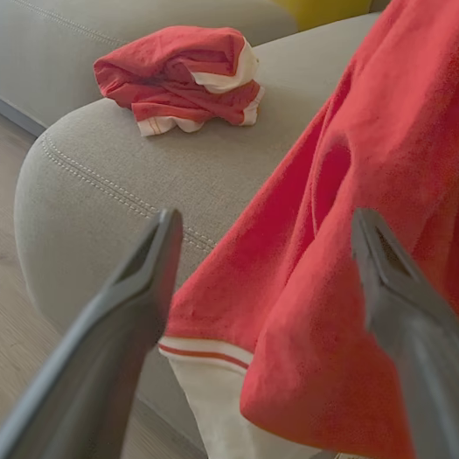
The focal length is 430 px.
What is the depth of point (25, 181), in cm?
44.8
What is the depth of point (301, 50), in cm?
69.1
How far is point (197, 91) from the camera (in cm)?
43.6
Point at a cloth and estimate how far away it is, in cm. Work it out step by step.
Pixel: (177, 75)
Endpoints: (172, 26), (184, 130)
Size in pixels = √((184 - 172)² + (130 - 26)²) = 105 px
Actual size ≈ 10.0 cm
Depth = focal length × actual size / size in pixels = 430 × 10.0 / 105 = 41.0 cm
